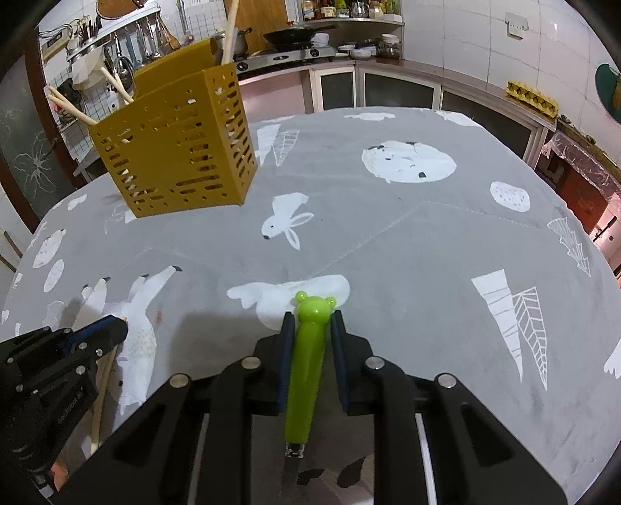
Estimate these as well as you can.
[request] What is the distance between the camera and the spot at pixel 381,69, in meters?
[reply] 0.943 m
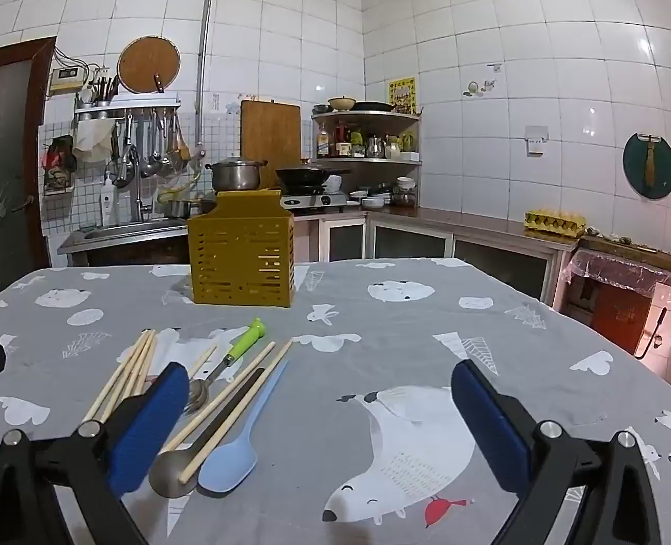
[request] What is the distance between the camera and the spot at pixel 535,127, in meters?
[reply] 1.395 m
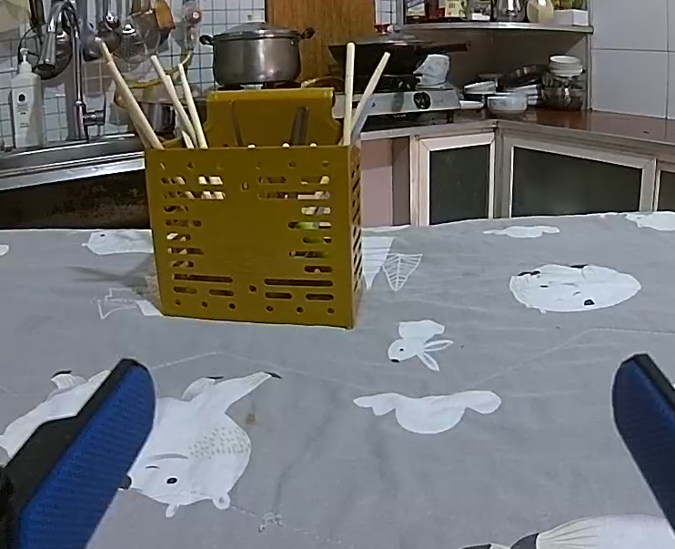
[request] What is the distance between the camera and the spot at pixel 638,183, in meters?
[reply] 1.234 m
